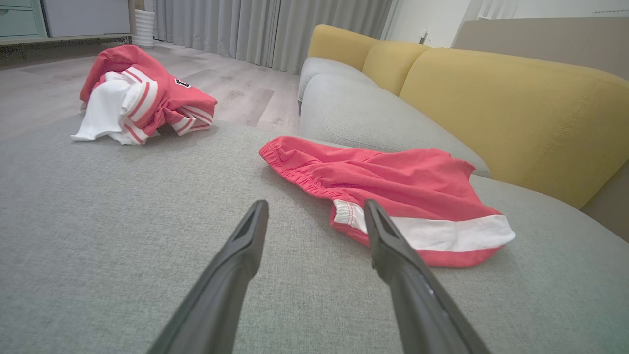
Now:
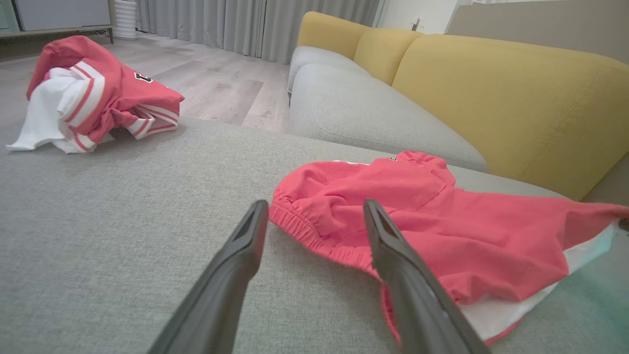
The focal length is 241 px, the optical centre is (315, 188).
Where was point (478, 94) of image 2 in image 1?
[483, 105]
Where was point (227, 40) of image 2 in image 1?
[239, 50]
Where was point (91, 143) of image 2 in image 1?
[145, 136]
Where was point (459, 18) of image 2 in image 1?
[466, 33]
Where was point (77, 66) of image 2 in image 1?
[129, 71]
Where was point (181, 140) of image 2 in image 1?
[216, 138]
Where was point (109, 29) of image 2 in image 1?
[128, 37]
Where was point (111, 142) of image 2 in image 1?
[157, 137]
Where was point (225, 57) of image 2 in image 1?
[238, 66]
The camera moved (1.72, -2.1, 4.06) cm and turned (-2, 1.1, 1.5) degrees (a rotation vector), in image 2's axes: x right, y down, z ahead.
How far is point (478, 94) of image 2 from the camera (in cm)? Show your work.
Same point in image 1: (483, 105)
Lens distortion: small
Corrected for the turn = (483, 105) rotated by (2, -1.1, -1.5) degrees = (476, 92)
Shift in x = 476 - 478 = -2 px, too small to triangulate
Depth ≈ 84.1 cm
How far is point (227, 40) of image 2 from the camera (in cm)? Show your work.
Same point in image 1: (239, 50)
Lens distortion: small
Corrected for the turn = (239, 50) rotated by (2, -1.1, -1.5) degrees = (228, 40)
Shift in x = 228 - 227 = 1 px, too small to triangulate
Depth ≈ 318.8 cm
